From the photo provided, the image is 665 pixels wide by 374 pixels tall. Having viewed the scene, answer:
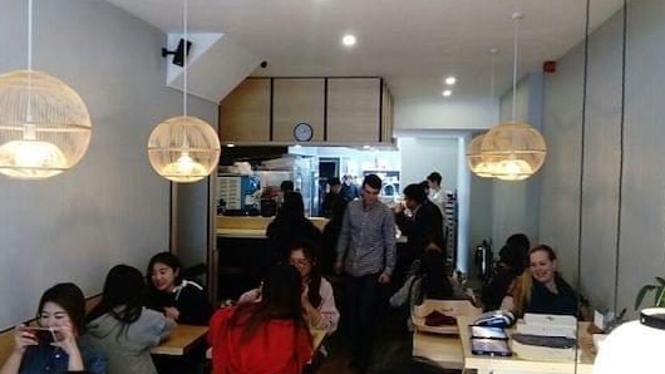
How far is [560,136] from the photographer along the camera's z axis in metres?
4.68

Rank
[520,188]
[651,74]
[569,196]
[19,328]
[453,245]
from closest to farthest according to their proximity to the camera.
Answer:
[19,328] → [651,74] → [569,196] → [520,188] → [453,245]

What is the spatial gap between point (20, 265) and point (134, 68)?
148 centimetres

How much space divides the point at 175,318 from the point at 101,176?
895 millimetres

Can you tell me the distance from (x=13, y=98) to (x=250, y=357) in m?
1.27

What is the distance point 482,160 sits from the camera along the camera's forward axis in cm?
390

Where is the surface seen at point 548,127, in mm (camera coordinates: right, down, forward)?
(1825, -503, 5032)

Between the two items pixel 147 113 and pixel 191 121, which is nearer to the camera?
pixel 191 121

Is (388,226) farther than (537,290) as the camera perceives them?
Yes

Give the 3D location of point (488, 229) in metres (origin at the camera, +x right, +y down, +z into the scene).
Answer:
(2.44, 0.66, 9.31)

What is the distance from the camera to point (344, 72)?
5376 millimetres

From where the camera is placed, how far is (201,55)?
4056 millimetres

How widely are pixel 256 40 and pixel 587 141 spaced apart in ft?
7.76

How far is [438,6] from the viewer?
328cm

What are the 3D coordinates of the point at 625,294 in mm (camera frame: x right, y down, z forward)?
(1532, 561, 3111)

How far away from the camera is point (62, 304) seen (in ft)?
7.95

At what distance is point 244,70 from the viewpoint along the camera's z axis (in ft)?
15.8

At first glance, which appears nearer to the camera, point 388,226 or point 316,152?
point 388,226

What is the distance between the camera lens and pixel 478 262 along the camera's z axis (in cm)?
867

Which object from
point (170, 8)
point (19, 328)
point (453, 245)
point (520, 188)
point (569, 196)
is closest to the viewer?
point (19, 328)

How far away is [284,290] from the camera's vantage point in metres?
2.48

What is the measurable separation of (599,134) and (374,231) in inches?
67.0

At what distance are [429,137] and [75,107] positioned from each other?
930cm
